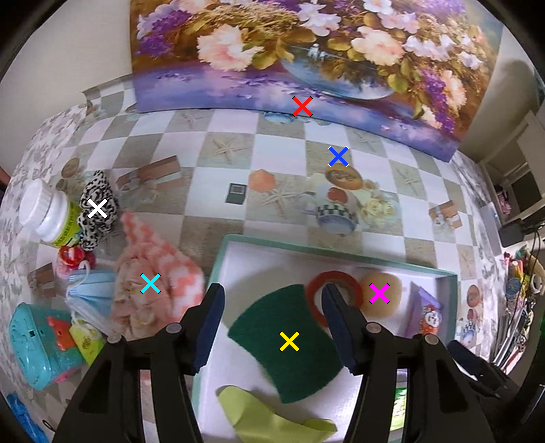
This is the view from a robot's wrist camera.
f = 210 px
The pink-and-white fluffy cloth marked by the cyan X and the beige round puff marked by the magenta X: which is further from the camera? The beige round puff is the farther one.
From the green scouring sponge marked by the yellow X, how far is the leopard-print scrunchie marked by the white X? About 223 mm apart.
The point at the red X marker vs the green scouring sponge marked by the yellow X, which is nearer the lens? It looks like the green scouring sponge marked by the yellow X is nearer.
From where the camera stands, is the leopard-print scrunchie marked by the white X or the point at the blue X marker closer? That's the leopard-print scrunchie marked by the white X.
